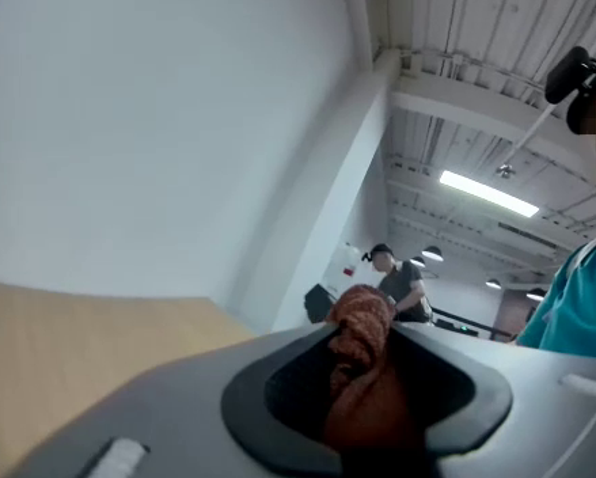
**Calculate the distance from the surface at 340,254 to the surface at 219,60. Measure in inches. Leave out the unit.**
61.9

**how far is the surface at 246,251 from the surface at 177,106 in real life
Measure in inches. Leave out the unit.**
29.1

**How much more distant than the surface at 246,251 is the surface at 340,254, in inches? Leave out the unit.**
26.2

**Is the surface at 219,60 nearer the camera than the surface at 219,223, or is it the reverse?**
surface at 219,60

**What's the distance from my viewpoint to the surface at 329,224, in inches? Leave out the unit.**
51.0

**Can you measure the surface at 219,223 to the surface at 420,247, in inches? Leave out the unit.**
167.5

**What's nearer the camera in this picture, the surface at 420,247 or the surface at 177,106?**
surface at 177,106

